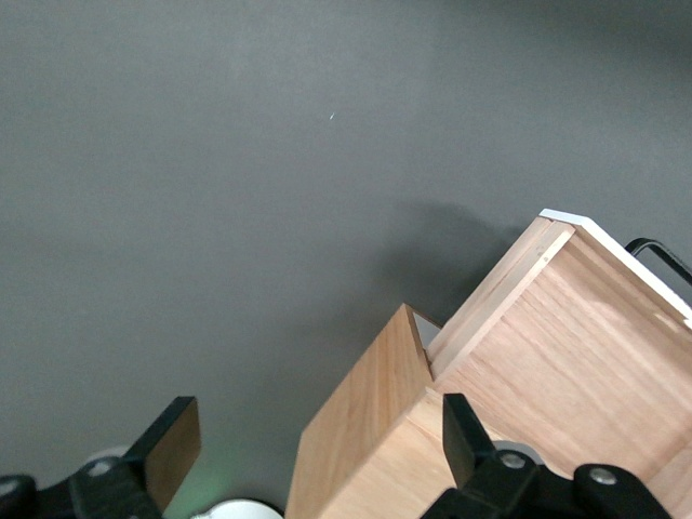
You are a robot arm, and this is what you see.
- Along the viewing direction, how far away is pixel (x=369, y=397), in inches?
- 18 in.
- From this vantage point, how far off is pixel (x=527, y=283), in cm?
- 37 cm.
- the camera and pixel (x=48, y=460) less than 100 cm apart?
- Yes.
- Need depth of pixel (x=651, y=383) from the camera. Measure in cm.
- 45 cm.
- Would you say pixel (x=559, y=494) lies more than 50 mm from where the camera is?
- Yes.
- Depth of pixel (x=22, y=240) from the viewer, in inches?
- 22 in.
